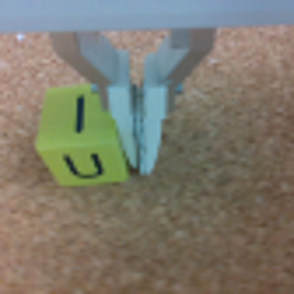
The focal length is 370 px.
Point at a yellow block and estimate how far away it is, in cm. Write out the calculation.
Pixel: (78, 141)
Edges: (35, 142), (115, 130)
Span in pixels = sqrt((115 - 35)^2 + (142 - 130)^2) = 81 px
True span: about 3.8 cm
Depth = focal length * true span / span in pixels = 370 * 3.8 / 81 = 17.4 cm
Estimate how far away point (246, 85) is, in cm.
21.0
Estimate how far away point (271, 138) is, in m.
0.190
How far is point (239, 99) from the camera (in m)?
0.205
